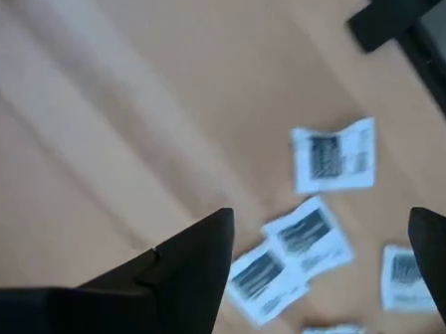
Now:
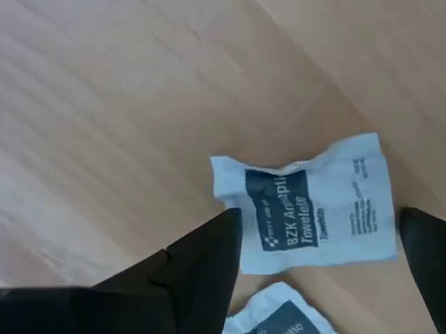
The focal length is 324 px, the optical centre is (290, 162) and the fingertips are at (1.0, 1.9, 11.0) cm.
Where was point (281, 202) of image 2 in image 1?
[324, 152]
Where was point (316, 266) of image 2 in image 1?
[335, 189]
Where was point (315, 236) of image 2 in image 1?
[338, 171]
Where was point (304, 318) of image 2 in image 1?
[324, 219]
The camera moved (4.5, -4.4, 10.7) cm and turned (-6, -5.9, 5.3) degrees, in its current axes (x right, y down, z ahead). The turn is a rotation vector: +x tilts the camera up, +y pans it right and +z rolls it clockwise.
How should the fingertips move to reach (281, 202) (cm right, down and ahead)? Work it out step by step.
Same point in image 1: (324, 152)
Lens distortion: small
Corrected for the turn = (324, 152) rotated by (6, 5.9, -5.3) degrees = (356, 113)
Disparity in y = 113 - 202 = -89 px
Pixels from centre = 113 - 162 = -49 px
Depth = (focal length * move down - pixels from centre * move ahead) / disparity = (324 * (-4.4) - (-49) * 10.7) / (-89) = (-1425.6 - (-524.3)) / (-89) = -901.3 / (-89) = 10.1 cm
Right of the camera = (x - centre x) * depth / focal length = (281 - 290) * 10.1 / 324 = -0.3 cm
Down from the camera = (y - centre y) * depth / focal length = (202 - 162) * 10.1 / 324 = 1.2 cm
Offset = (right, down, depth) - fingertips = (-0.3, 1.2, 10.1) - (1.0, 1.9, 11.0) = (-1.3, -0.7, -0.9) cm
Is that point where the fingertips would close? yes
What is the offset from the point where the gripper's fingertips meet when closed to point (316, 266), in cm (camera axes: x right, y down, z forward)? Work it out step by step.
Same point in image 1: (335, 189)
Lens distortion: small
Corrected for the turn = (335, 189) rotated by (6, 5.9, -5.3) degrees = (370, 149)
Disparity in y = 149 - 266 = -117 px
Pixels from centre = 149 - 162 = -13 px
Depth = (focal length * move down - pixels from centre * move ahead) / disparity = (324 * (-4.4) - (-13) * 10.7) / (-117) = (-1425.6 - (-139.1)) / (-117) = -1286.5 / (-117) = 11.0 cm
Right of the camera = (x - centre x) * depth / focal length = (316 - 290) * 11.0 / 324 = 0.9 cm
Down from the camera = (y - centre y) * depth / focal length = (266 - 162) * 11.0 / 324 = 3.5 cm
Offset = (right, down, depth) - fingertips = (0.9, 3.5, 11.0) - (1.0, 1.9, 11.0) = (-0.1, 1.6, 0.0) cm
Is that point where the fingertips would close? maybe
